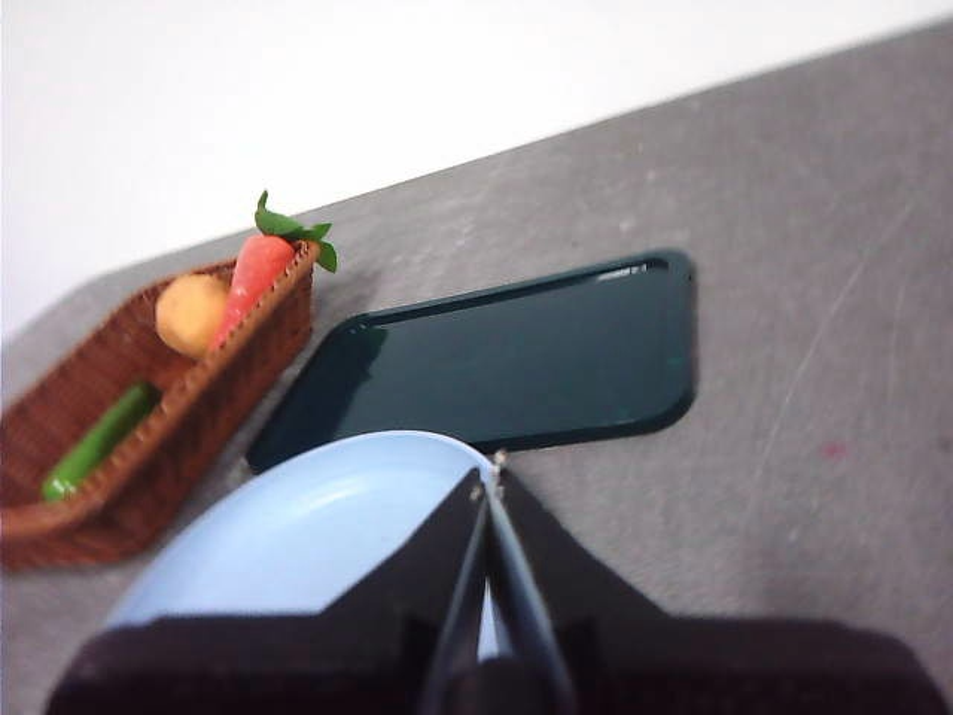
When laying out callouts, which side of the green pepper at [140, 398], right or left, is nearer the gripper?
right

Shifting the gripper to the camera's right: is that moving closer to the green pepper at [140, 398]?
no

